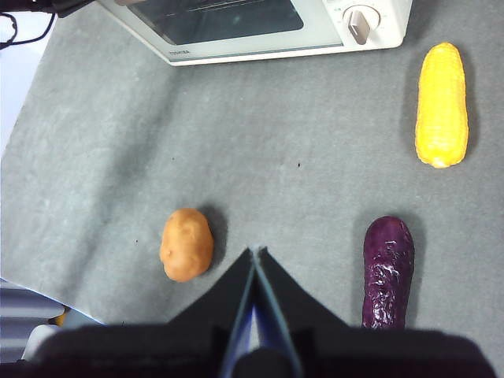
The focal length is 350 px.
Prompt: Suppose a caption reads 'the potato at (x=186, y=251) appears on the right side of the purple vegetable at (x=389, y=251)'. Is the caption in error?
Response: yes

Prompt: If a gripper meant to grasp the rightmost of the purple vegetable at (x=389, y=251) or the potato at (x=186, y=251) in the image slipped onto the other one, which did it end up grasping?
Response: the potato

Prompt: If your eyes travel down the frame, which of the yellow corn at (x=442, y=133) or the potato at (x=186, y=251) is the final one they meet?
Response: the potato

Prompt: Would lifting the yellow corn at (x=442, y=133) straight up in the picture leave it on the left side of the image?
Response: no

